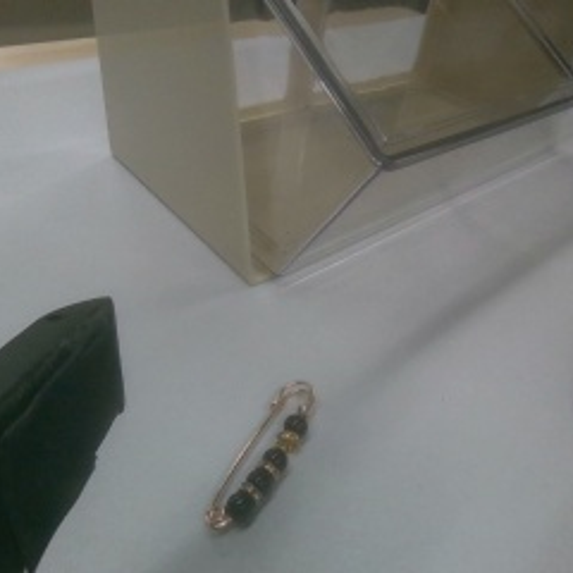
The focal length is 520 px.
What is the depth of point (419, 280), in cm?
23.4
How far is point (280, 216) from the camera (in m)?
0.20
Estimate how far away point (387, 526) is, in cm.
15.0
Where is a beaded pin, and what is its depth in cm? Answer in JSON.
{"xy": [228, 514], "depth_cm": 14.5}
